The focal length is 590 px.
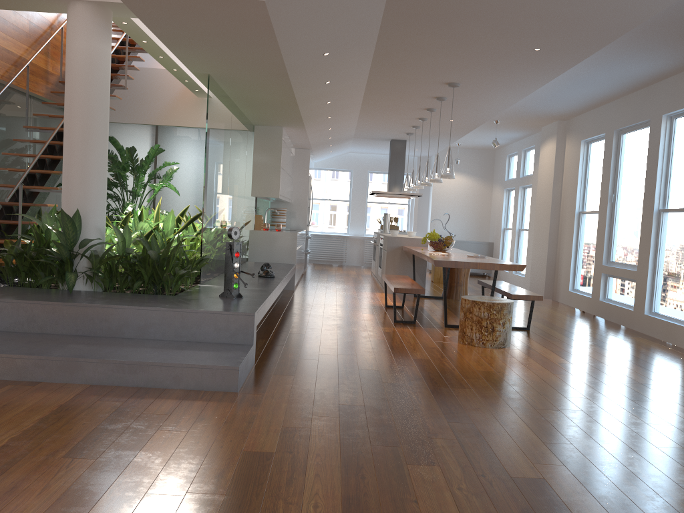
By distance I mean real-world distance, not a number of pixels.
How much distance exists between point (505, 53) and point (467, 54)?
32 centimetres

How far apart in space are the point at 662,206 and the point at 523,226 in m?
4.69

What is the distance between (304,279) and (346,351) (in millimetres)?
5223

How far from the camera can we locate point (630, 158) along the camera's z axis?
704cm

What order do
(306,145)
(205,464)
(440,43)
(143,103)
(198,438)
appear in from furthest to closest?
(306,145), (143,103), (440,43), (198,438), (205,464)

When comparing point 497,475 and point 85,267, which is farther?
point 85,267

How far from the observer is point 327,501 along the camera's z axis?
218cm

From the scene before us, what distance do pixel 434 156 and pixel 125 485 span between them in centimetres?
1138

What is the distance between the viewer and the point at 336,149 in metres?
11.8

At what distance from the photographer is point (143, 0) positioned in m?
3.51

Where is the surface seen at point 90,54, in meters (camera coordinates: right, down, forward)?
(-1.92, -1.55, 4.53)

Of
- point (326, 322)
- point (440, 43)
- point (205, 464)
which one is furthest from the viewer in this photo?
point (326, 322)

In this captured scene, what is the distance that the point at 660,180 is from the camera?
20.7ft

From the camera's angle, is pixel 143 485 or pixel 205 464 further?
pixel 205 464

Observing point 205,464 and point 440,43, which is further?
point 440,43

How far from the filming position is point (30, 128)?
21.2 feet

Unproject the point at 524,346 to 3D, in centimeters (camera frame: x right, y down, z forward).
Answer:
(163, 80, 530)

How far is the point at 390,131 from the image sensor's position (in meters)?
9.74

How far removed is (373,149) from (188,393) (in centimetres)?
958

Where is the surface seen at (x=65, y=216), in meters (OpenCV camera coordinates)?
(-2.05, -0.30, 4.40)

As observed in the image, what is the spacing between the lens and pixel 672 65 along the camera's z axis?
574cm

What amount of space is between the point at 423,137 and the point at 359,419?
778 centimetres

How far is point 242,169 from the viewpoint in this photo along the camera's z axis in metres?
7.47
